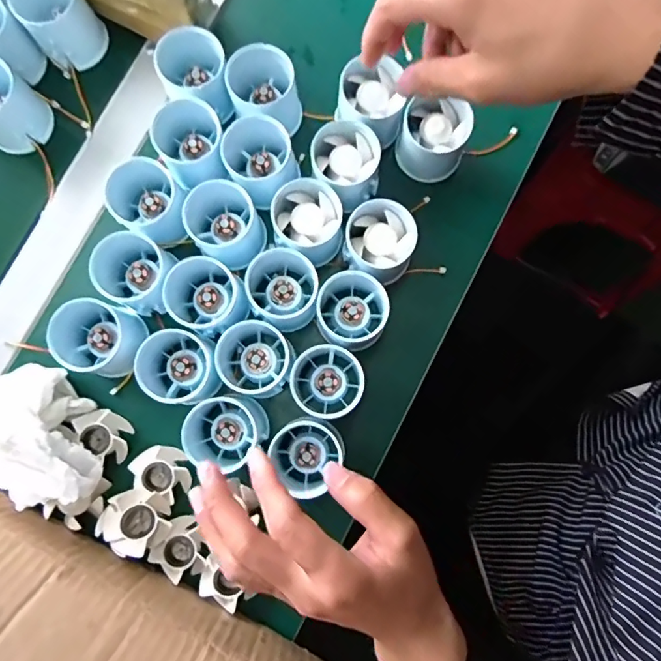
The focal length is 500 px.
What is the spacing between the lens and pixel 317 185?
37.5 centimetres

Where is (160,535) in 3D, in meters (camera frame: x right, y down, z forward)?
(-0.125, 0.151, 0.371)

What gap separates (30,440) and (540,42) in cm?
39.2

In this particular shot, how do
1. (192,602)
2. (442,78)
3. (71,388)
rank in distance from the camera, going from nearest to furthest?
1. (442,78)
2. (192,602)
3. (71,388)

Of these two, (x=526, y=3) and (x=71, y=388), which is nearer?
(x=526, y=3)

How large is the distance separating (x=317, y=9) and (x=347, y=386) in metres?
0.33

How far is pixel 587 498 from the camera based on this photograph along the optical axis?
1.542 feet

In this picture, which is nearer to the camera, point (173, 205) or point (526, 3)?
point (526, 3)

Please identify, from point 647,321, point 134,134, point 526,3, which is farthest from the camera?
point 647,321

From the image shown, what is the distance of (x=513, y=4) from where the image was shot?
0.831ft

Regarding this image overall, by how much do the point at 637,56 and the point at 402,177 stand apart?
19.7 centimetres

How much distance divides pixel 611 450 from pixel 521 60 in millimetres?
396

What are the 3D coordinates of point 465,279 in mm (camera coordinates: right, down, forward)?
(111, -42, 411)

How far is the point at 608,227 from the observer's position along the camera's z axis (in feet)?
2.47

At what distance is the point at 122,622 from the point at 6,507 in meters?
0.12

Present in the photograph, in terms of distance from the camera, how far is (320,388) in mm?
372

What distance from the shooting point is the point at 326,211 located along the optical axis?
38.0 cm

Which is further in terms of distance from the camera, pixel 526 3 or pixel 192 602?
pixel 192 602

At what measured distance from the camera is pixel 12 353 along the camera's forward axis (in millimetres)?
409

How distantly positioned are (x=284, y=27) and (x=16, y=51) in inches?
8.73

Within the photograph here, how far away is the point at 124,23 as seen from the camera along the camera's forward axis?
0.43 m

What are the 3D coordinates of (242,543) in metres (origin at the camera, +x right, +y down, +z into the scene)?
(-0.050, 0.122, 0.285)

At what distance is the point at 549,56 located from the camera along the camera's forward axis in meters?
0.26
